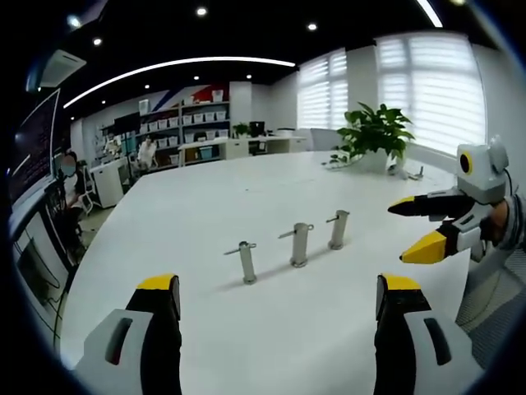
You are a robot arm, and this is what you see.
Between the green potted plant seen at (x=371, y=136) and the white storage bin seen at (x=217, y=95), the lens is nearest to the green potted plant.
